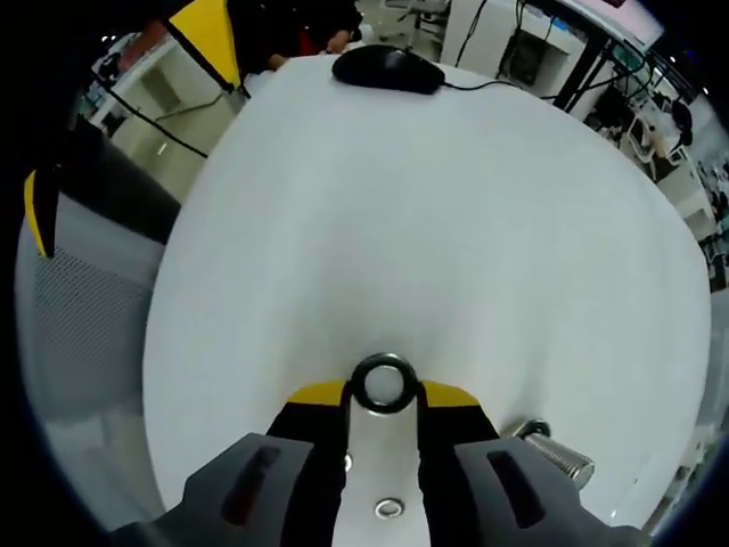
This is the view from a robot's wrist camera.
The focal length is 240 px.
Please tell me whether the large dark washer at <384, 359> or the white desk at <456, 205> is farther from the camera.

the white desk

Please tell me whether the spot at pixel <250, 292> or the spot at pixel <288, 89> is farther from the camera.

the spot at pixel <288, 89>

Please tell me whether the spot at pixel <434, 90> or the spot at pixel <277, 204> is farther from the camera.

the spot at pixel <434, 90>

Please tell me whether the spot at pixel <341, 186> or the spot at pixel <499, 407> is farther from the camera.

the spot at pixel <341, 186>

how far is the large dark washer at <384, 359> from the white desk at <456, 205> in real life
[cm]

10.1 cm

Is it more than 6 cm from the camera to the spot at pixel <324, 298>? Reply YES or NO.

YES

